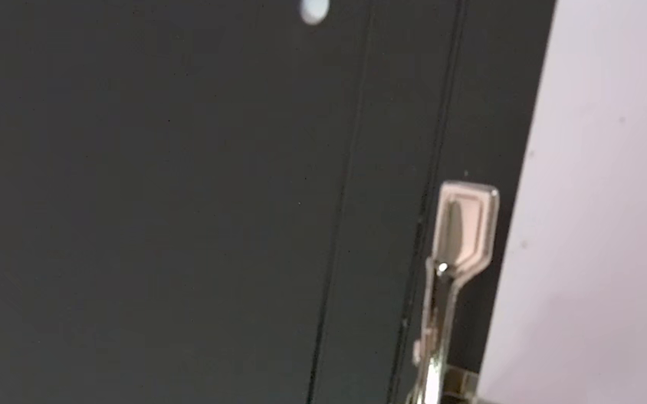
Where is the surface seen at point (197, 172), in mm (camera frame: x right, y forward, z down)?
(-28, 140, -5)

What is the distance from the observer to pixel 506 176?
0.321 ft

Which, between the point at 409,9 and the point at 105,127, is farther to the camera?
the point at 105,127

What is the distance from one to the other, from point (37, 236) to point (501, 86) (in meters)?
0.14

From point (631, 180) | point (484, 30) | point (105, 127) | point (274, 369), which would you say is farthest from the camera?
point (105, 127)

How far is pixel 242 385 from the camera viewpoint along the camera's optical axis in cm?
12.9

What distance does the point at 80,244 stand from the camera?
0.526ft

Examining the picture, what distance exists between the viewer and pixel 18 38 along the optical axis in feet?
0.58

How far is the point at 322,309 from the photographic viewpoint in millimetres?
118

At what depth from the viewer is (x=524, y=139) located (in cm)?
9.6

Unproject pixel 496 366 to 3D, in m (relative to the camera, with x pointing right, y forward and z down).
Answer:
(0.032, 0.089, 0.029)

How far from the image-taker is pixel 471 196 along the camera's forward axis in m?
0.09

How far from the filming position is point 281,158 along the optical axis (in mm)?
127

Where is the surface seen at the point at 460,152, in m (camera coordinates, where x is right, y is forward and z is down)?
(0.028, 0.103, -0.009)

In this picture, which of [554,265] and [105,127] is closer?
[554,265]

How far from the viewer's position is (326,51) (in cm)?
12.2

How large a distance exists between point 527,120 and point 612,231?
27 millimetres

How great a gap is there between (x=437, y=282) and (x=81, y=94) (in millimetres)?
112

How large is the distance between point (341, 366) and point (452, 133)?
5.3 centimetres

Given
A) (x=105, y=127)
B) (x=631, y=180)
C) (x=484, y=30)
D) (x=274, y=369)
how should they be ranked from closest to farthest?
1. (x=631, y=180)
2. (x=484, y=30)
3. (x=274, y=369)
4. (x=105, y=127)

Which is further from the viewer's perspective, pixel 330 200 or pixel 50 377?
pixel 50 377

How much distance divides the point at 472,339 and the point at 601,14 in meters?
0.06

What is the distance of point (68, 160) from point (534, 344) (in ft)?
0.44
